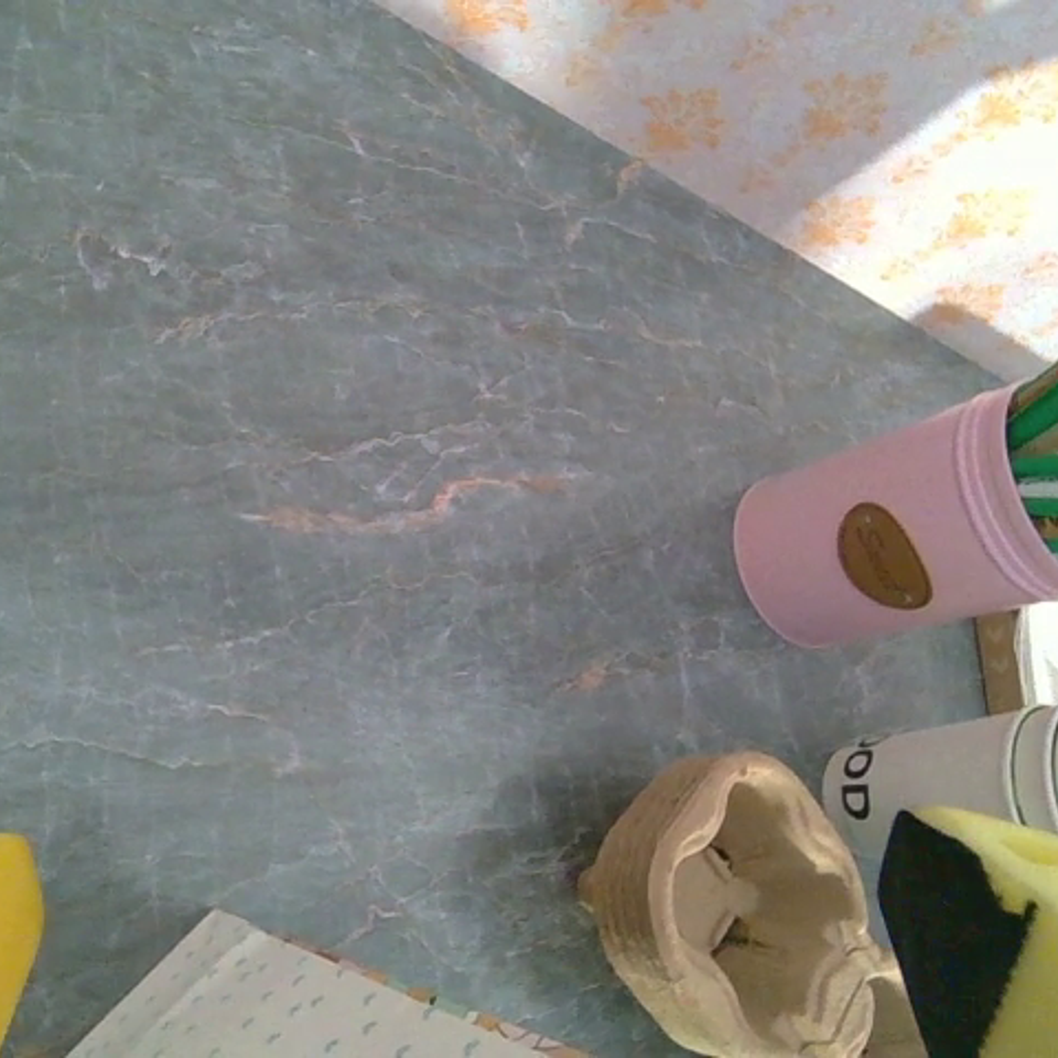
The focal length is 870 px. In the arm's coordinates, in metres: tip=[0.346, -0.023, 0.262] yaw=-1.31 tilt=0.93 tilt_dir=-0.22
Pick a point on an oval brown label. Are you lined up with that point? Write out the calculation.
Oval brown label: pixel (884, 556)
Where the gripper would land, going straight down: (77, 842)
Gap right in the picture ≈ 0.337 m
Gap up in the picture ≈ 0.130 m
Picture right, in the arm's axes = (cos(yaw), sin(yaw)) = (cos(-1.31), sin(-1.31)) = (0.258, -0.966)
Picture up, in the arm's axes = (-sin(yaw), cos(yaw)) = (0.966, 0.258)
Move = gap right · picture right + gap up · picture up = 0.337 · (0.258, -0.966) + 0.130 · (0.966, 0.258) = (0.213, -0.292) m
New position = tip + move = (0.346, -0.023) + (0.213, -0.292) = (0.559, -0.315) m
Length of the move = √(0.213² + (-0.292)²) = 0.361 m
Lined up (within 0.02 m)? 0.361 ≥ 0.02, so no
